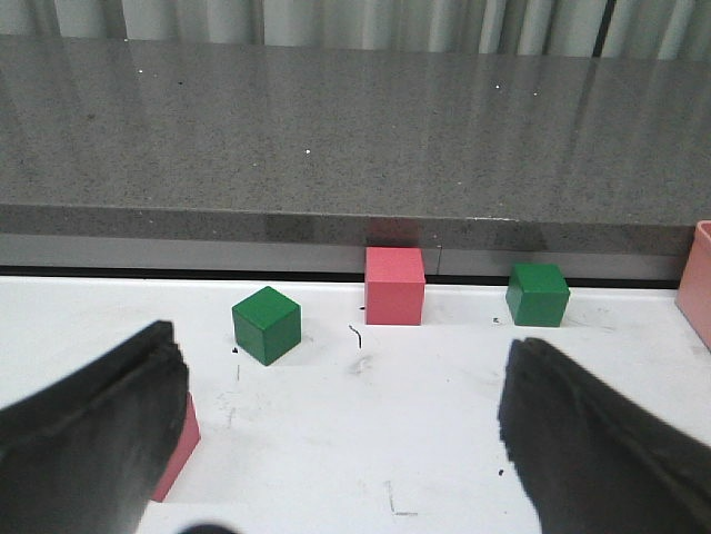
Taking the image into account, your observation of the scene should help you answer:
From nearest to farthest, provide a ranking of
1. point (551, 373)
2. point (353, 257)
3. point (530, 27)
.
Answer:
1. point (551, 373)
2. point (353, 257)
3. point (530, 27)

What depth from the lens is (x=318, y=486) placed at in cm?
42.9

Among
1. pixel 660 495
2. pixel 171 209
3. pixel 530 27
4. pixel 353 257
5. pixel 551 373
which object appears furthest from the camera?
pixel 530 27

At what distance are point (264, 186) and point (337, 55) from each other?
533 millimetres

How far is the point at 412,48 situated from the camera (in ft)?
3.716

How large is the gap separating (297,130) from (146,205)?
0.253 metres

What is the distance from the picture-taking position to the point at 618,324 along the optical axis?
59.4 cm

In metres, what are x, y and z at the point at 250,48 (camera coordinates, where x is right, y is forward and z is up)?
(-0.209, 1.081, 0.382)

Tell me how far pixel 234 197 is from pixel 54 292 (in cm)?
22.5

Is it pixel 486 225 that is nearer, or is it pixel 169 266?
pixel 486 225

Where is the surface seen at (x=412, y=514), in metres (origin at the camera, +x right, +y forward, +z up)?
(0.042, 0.413, -0.205)

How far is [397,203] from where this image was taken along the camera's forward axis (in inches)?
23.98

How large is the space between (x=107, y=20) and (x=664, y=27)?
111.4cm

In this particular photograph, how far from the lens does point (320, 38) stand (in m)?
1.134

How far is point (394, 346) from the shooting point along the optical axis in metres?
0.557

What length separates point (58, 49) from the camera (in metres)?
1.033

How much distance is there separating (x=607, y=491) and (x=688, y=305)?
0.612 metres

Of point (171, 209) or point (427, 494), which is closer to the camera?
point (427, 494)

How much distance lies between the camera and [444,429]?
0.475 metres

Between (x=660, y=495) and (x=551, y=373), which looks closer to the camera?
(x=660, y=495)

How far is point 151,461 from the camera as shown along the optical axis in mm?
97

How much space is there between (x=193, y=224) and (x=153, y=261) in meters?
0.079

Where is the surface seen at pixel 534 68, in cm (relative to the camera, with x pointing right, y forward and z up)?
(33.6, 103.3, 32.7)
